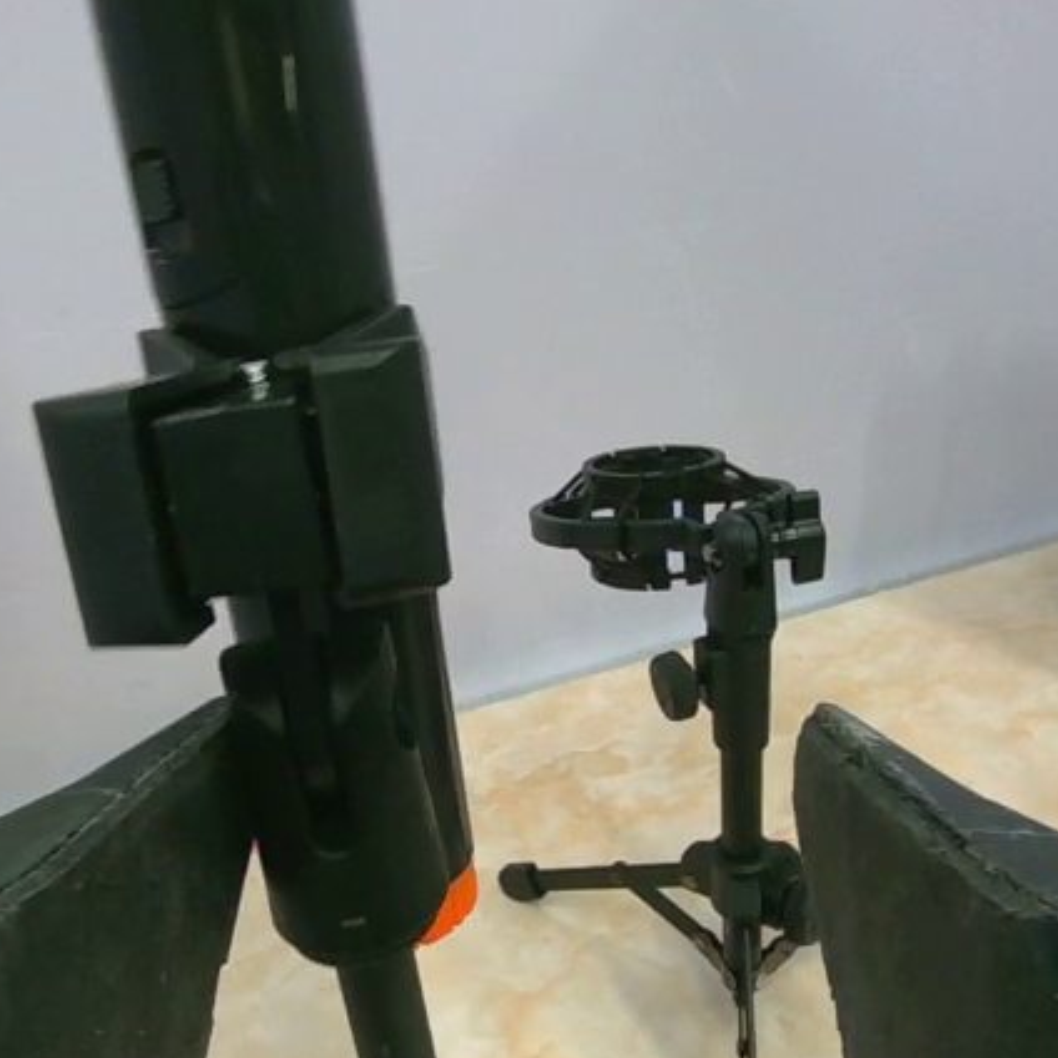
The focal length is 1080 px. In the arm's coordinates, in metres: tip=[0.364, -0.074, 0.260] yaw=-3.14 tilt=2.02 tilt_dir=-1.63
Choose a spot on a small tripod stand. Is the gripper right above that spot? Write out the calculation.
Small tripod stand: pixel (627, 510)
Spot straight below the gripper: below the picture
Offset right in the picture ≈ 0.032 m
Offset up in the picture ≈ 0.221 m
Picture right, in the arm's axes = (cos(yaw), sin(yaw)) = (cos(-3.14), sin(-3.14)) = (-1.000, -0.002)
Picture up, in the arm's axes = (-sin(yaw), cos(yaw)) = (0.002, -1.000)
Move = offset right · picture right + offset up · picture up = 0.032 · (-1.000, -0.002) + 0.221 · (0.002, -1.000) = (-0.032, -0.221) m
Target = tip + move = (0.364, -0.074) + (-0.032, -0.221) = (0.332, -0.295) m
Length of the move = √((-0.032)² + (-0.221)²) = 0.223 m
Lined up (within 0.02 m)? 0.223 ≥ 0.02, so no
